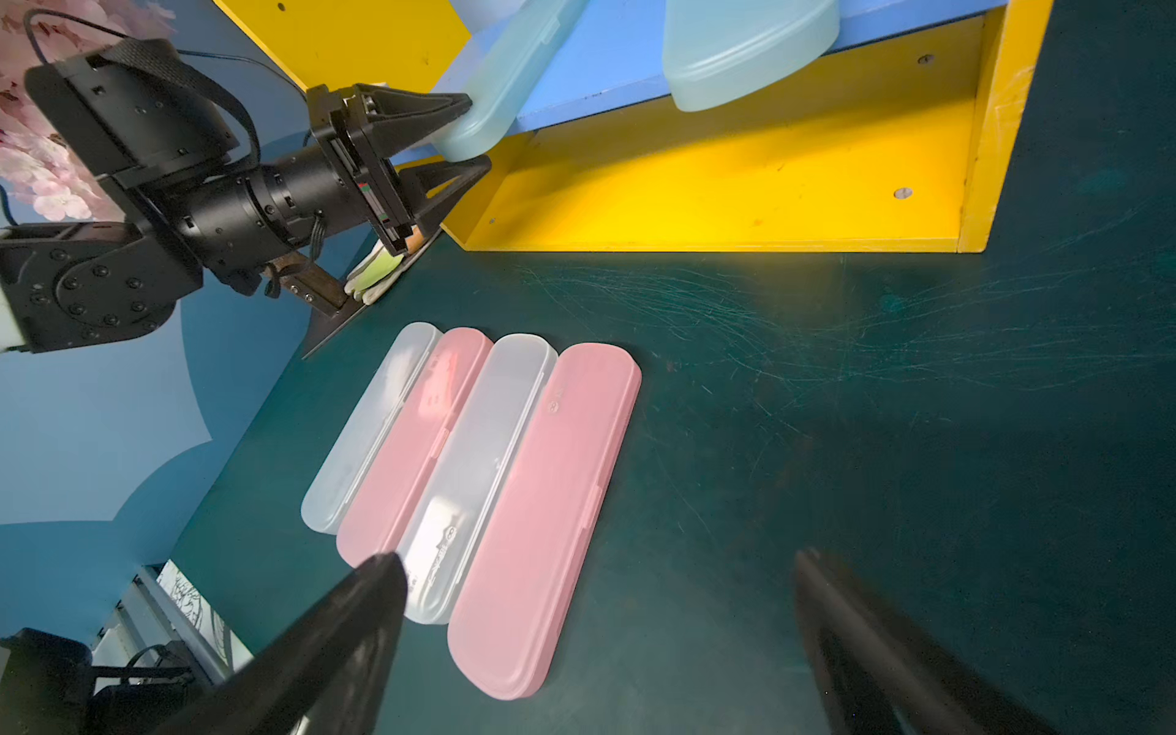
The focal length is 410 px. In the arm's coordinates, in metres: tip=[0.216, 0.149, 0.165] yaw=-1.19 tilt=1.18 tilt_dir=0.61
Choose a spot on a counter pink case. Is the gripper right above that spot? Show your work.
Counter pink case: pixel (524, 570)
Where the gripper would land: (755, 638)
Gap right in the image ≈ -0.133 m
Gap up in the image ≈ 0.036 m
Image right, in the arm's axes = (cos(yaw), sin(yaw)) = (cos(-1.19), sin(-1.19)) = (0.372, -0.928)
Image up, in the arm's axes = (-sin(yaw), cos(yaw)) = (0.928, 0.372)
Move = gap right × image right + gap up × image up = -0.133 × (0.372, -0.928) + 0.036 × (0.928, 0.372) = (-0.016, 0.137) m
Target = tip + move = (0.216, 0.149) + (-0.016, 0.137) = (0.200, 0.286) m
Length of the move = √((-0.016)² + 0.137²) = 0.138 m
Lined up (within 0.02 m)? 0.138 ≥ 0.02, so no
